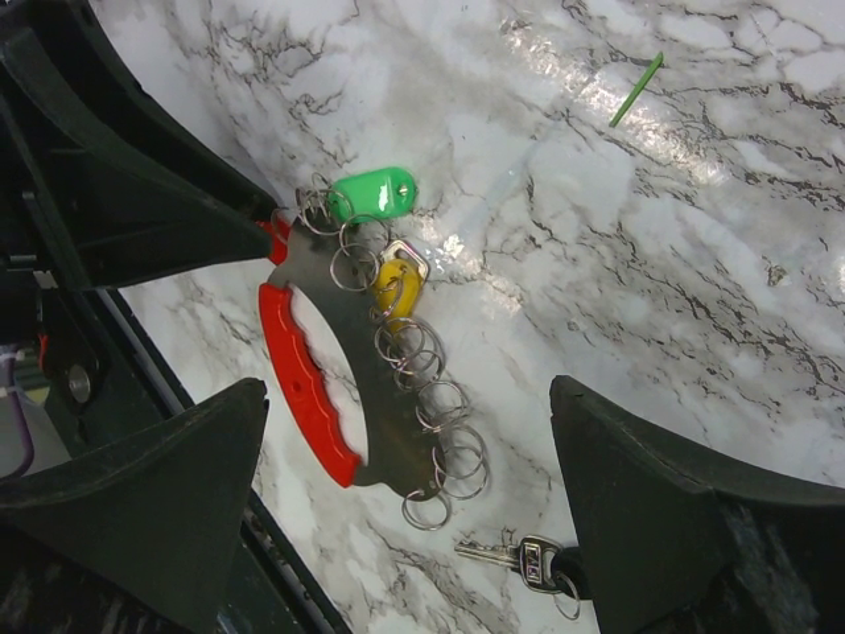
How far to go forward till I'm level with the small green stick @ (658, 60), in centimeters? approx. 10.4 cm
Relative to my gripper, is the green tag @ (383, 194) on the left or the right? left
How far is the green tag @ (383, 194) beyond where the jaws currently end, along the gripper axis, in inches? approx. 4.6 in
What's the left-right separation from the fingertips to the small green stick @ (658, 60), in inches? right: 3.5 in
